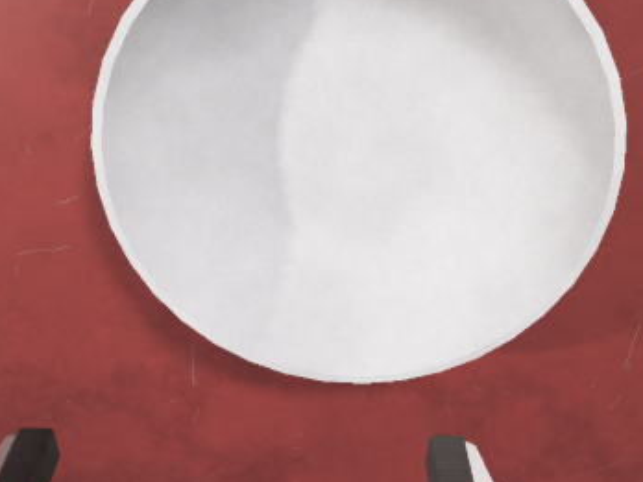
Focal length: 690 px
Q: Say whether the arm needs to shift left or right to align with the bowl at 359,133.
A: right
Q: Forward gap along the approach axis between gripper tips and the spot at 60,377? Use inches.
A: 5.3
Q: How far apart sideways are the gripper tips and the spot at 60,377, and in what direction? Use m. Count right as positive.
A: -0.101
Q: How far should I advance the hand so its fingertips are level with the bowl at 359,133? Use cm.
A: 13.2
